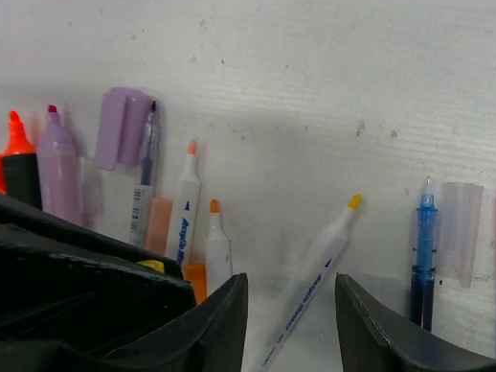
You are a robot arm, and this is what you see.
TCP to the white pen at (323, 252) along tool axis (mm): 22
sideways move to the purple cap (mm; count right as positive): -85
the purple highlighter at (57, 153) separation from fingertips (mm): 160
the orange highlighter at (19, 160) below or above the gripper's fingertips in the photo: above
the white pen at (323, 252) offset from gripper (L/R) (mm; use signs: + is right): +15
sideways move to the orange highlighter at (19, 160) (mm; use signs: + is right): -161
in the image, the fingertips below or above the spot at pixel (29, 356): above
